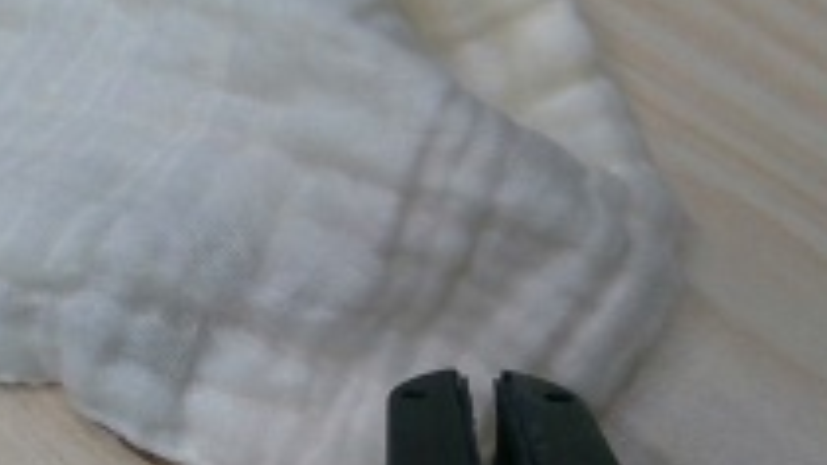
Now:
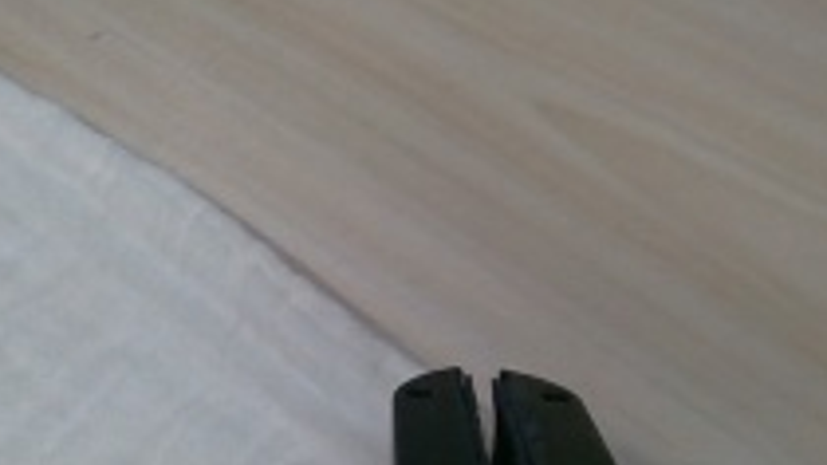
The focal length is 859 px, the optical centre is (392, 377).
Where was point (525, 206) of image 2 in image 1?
out of view
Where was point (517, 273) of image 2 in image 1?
out of view
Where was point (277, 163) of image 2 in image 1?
out of view
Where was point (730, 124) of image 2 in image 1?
out of view
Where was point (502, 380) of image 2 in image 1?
on the gripper
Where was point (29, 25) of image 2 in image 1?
out of view
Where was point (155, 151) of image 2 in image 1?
out of view
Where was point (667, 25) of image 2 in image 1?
out of view
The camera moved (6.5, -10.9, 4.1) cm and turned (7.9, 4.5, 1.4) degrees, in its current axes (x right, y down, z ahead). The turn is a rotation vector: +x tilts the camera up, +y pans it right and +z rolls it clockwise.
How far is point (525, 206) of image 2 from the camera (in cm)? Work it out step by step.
In image 1: out of view, so can't triangulate
Depth ≈ 15.6 cm
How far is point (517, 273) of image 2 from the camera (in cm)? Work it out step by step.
In image 1: out of view, so can't triangulate
Depth ≈ 15.0 cm
